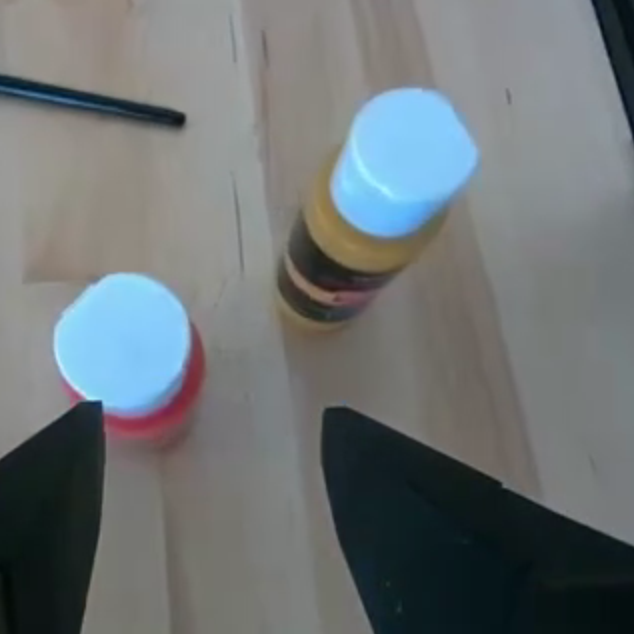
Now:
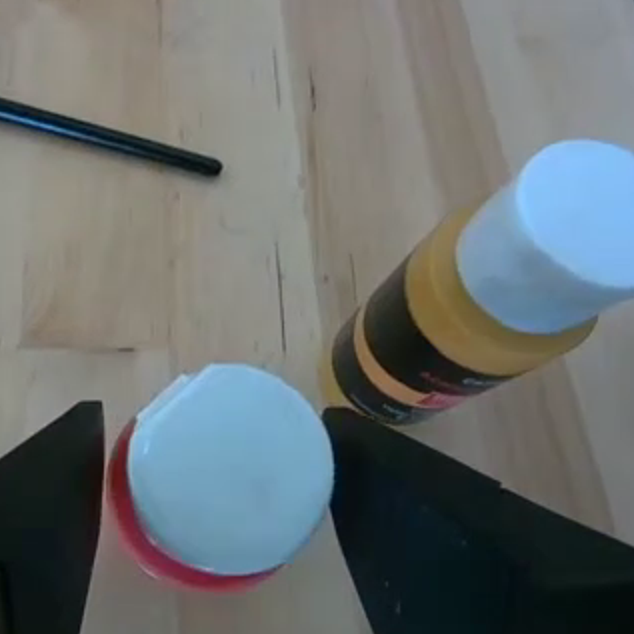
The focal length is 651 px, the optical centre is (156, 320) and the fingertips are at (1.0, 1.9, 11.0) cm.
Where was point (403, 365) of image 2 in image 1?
[315, 273]
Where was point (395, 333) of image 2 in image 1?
[303, 248]
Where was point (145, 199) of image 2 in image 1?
[121, 151]
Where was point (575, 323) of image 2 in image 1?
[419, 225]
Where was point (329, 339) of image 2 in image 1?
[276, 259]
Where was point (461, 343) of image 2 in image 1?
[345, 250]
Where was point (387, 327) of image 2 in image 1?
[298, 244]
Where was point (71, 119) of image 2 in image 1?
[53, 86]
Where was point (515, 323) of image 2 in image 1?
[377, 231]
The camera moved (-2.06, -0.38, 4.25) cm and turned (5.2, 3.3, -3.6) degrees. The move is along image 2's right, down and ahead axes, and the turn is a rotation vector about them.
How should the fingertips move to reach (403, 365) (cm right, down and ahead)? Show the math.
In image 1: (315, 273)
Lens distortion: small
Without the rotation = (315, 273) rotated by (-5.2, -3.3, 3.6) degrees = (276, 341)
Parallax in x = 276 - 403 = -127 px
Pixels from centre = 276 - 156 = 120 px
Depth = (focal length * move right - pixels from centre * move ahead) / parallax = (651 * (-2.06) - 120 * 4.25) / (-127) = (-1341.06 - 510) / (-127) = -1851.06 / (-127) = 14.6 cm
Right of the camera = (x - centre x) * depth / focal length = (403 - 156) * 14.6 / 651 = 5.5 cm
Down from the camera = (y - centre y) * depth / focal length = (365 - 320) * 14.6 / 651 = 1.0 cm
Offset = (right, down, depth) - fingertips = (5.5, 1.0, 14.6) - (1.0, 1.9, 11.0) = (4.5, -0.9, 3.6) cm
Is that point where the fingertips would close? no
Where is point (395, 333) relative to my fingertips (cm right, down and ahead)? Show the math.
In image 1: (303, 248)
Lens distortion: small
Without the rotation = (303, 248) rotated by (-5.2, -3.3, 3.6) degrees = (266, 316)
Parallax in x = 266 - 395 = -129 px
Pixels from centre = 266 - 156 = 110 px
Depth = (focal length * move right - pixels from centre * move ahead) / parallax = (651 * (-2.06) - 110 * 4.25) / (-129) = (-1341.06 - 467.5) / (-129) = -1808.56 / (-129) = 14.0 cm
Right of the camera = (x - centre x) * depth / focal length = (395 - 156) * 14.0 / 651 = 5.1 cm
Down from the camera = (y - centre y) * depth / focal length = (333 - 320) * 14.0 / 651 = 0.3 cm
Offset = (right, down, depth) - fingertips = (5.1, 0.3, 14.0) - (1.0, 1.9, 11.0) = (4.1, -1.6, 3.0) cm
Is that point where the fingertips would close? no
